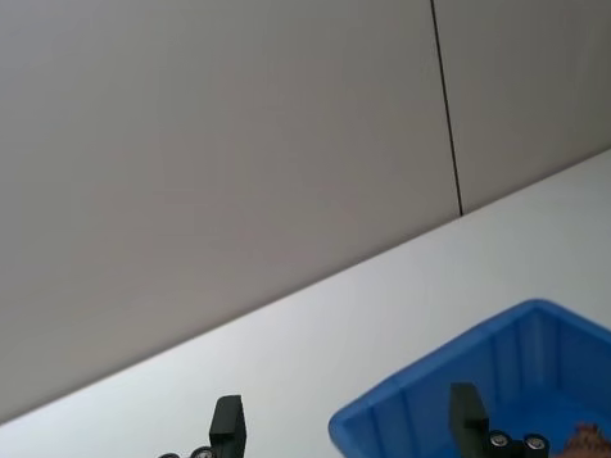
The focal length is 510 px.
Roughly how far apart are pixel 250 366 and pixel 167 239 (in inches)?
5.63

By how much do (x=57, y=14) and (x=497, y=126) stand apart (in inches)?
19.03

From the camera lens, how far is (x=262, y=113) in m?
0.496

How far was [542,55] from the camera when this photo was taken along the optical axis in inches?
23.99

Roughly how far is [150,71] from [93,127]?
70 mm

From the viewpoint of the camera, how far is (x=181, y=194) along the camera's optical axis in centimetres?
47.9

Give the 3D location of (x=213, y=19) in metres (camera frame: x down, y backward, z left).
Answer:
(-0.188, -0.459, 0.083)

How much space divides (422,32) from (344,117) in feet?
0.417

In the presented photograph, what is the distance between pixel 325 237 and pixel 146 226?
191mm

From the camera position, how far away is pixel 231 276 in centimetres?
52.2

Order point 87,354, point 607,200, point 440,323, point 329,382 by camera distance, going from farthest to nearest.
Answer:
point 607,200 > point 87,354 > point 440,323 > point 329,382

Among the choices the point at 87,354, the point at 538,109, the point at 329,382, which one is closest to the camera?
the point at 329,382

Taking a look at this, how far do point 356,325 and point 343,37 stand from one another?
0.285 metres

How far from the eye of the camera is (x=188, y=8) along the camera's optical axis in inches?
17.67

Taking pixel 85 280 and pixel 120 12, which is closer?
pixel 120 12

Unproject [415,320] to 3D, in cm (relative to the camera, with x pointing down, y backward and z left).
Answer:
(8.4, -46.2, -10.1)

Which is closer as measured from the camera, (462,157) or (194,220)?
(194,220)

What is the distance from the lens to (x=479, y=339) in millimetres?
310

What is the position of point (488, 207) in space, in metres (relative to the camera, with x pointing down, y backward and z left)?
(-0.027, -0.626, -0.228)

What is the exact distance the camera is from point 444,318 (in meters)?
0.454

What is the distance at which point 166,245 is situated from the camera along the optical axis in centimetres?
48.4

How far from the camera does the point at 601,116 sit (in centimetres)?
67.7
